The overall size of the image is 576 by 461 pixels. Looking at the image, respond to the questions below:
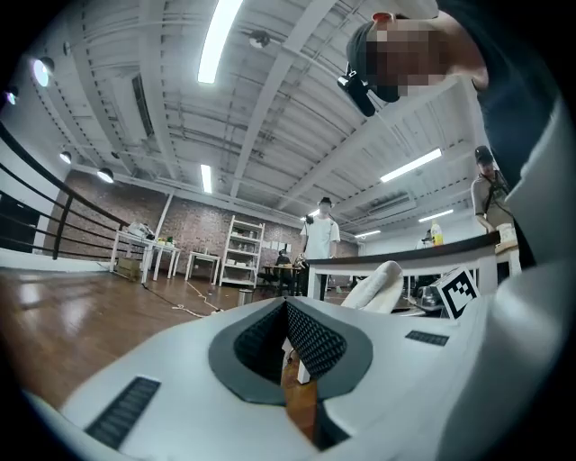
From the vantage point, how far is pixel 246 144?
218.6cm

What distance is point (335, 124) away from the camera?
6.332 ft

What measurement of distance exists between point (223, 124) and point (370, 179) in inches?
142.39

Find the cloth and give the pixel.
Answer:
(377, 284)

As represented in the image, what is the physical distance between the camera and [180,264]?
11.236 feet

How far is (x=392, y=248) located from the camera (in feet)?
16.582

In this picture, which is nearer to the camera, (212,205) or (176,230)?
(176,230)

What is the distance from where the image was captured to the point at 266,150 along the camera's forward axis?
2.712m

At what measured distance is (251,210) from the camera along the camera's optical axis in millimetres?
4849

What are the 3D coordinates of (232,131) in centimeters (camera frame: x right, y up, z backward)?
(-104.2, 190.7, -222.6)

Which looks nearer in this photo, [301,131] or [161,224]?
[301,131]

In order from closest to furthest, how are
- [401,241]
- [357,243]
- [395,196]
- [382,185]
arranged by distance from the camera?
[382,185]
[395,196]
[401,241]
[357,243]

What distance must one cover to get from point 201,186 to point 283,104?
3813 millimetres

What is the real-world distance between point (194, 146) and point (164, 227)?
265.6 cm

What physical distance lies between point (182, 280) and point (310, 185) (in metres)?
4.046

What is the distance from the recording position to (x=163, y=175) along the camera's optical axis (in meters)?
3.344

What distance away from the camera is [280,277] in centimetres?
338.6

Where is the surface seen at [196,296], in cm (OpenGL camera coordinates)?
(-153.1, -117.7, -194.2)
